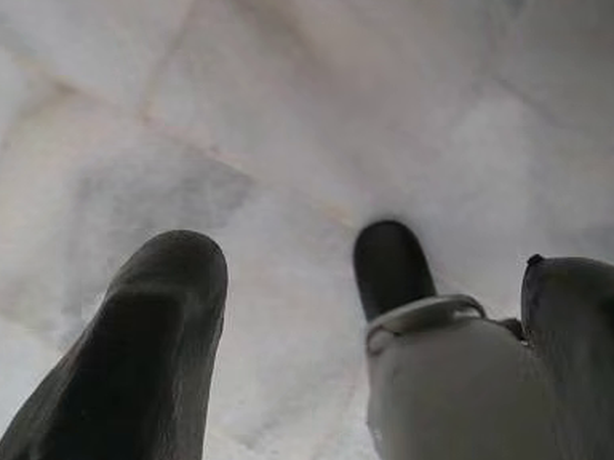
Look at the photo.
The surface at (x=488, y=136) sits 619 millimeters from the camera.
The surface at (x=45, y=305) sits 683 millimeters from the camera.
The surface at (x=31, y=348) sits 689 millimeters from the camera.
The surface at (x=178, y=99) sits 650 millimeters from the camera.
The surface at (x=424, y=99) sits 623 millimeters from the camera.
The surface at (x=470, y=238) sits 630 millimeters from the camera.
